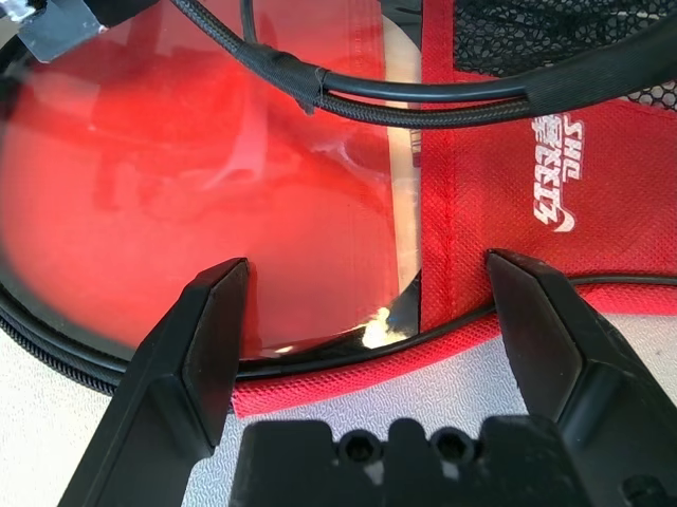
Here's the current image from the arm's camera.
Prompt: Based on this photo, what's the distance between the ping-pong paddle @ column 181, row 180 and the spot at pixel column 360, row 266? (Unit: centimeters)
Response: 6.8 centimeters

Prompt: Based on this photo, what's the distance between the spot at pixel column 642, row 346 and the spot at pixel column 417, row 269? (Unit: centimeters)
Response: 7.3 centimeters

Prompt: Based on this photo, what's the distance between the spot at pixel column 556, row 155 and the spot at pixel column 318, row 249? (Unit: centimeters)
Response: 8.3 centimeters

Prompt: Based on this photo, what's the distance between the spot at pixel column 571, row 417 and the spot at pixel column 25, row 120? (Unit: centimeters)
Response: 18.9 centimeters

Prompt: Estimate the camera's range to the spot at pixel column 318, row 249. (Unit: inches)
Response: 5.3 inches

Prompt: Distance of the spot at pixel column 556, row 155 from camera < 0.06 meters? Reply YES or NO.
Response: NO

